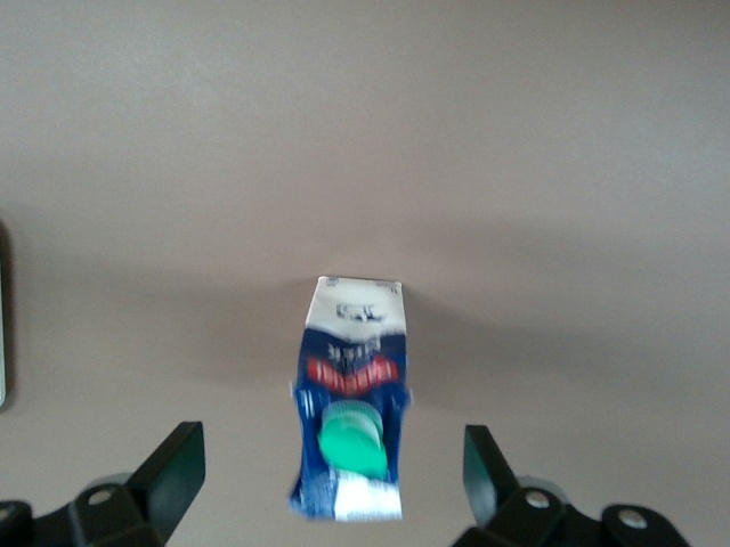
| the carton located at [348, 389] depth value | 23.1 centimetres |
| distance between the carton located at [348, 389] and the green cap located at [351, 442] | 2.8 centimetres |
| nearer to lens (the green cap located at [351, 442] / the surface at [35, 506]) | the green cap located at [351, 442] |
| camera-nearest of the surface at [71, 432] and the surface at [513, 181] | the surface at [513, 181] |
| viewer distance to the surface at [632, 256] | 39.0 centimetres |
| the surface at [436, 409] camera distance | 43.5 centimetres |
